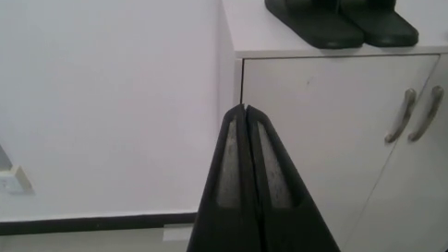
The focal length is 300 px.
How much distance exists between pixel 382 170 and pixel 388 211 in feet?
0.42

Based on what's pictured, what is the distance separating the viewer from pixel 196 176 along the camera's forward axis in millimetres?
828

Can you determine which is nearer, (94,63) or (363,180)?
(363,180)

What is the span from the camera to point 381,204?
0.54 meters

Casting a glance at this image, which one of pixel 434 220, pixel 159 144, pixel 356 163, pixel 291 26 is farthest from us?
pixel 159 144

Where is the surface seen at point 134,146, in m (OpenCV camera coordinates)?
(-0.225, 0.051, 0.743)

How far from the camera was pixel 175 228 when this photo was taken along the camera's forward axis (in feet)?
3.09

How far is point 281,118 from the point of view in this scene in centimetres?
38.3

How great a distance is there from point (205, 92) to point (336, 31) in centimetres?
37.2

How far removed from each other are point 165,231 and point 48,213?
13.82 inches

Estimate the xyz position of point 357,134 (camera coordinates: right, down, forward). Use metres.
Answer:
(0.184, 0.012, 0.420)

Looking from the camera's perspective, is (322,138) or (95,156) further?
(95,156)

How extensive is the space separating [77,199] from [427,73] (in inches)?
34.27

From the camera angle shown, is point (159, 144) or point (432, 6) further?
point (159, 144)

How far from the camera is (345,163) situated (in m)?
0.46

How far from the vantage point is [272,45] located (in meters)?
0.33

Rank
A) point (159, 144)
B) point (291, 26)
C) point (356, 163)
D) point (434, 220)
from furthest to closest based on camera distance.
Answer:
1. point (159, 144)
2. point (434, 220)
3. point (356, 163)
4. point (291, 26)

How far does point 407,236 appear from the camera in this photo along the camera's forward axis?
0.62 m

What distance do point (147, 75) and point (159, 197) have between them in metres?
0.40

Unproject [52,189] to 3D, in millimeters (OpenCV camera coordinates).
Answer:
(-473, 176, 813)

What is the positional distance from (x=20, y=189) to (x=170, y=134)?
0.44m

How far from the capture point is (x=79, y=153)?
2.436 ft

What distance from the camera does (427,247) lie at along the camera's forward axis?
2.168ft
